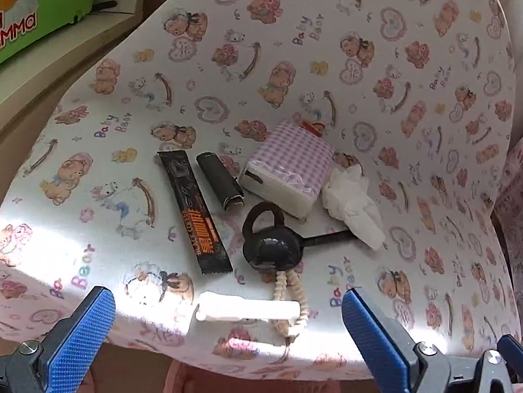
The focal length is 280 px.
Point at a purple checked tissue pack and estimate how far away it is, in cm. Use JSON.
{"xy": [287, 168], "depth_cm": 18.0}
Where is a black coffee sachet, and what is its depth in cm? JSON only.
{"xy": [194, 211], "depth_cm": 16.6}
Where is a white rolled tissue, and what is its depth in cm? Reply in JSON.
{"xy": [247, 309], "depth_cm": 13.3}
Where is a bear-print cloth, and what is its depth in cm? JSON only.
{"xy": [364, 44], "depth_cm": 21.0}
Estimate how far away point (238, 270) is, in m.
0.158
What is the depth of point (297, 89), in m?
0.248
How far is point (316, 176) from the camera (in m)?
0.183
